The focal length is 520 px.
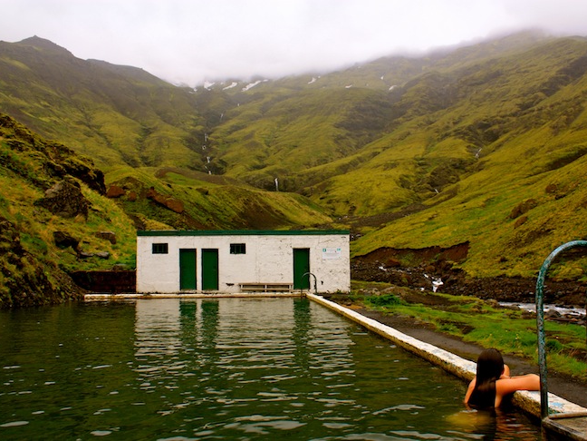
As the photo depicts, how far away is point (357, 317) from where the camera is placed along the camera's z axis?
21.5 metres

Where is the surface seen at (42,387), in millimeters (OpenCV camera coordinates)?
(-5282, 3513, 10877)

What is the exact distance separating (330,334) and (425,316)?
552 centimetres

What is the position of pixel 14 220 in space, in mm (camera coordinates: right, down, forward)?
(-20330, 38, 37764)

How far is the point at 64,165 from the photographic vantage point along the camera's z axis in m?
58.8

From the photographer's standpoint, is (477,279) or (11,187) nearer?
(11,187)

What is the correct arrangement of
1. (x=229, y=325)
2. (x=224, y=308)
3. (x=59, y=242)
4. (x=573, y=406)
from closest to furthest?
(x=573, y=406) → (x=229, y=325) → (x=224, y=308) → (x=59, y=242)

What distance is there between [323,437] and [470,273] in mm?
52527

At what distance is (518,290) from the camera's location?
44448 millimetres

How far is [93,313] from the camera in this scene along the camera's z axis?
26.2 meters

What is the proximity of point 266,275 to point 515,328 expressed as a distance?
22.3m

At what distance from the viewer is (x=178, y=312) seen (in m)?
26.7

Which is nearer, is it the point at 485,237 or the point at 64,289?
the point at 64,289

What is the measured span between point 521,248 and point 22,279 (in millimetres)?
48110

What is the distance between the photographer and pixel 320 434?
25.9 ft

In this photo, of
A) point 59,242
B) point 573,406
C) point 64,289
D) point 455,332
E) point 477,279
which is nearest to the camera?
point 573,406

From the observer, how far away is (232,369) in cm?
1257

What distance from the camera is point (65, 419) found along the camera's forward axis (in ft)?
28.8

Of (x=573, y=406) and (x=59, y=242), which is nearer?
(x=573, y=406)

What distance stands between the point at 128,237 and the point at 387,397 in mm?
44219

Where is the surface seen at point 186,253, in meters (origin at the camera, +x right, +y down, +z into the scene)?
(-8.01, 2.47, 38.69)

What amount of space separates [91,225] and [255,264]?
18917 mm

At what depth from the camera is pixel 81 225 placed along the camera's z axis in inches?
1840
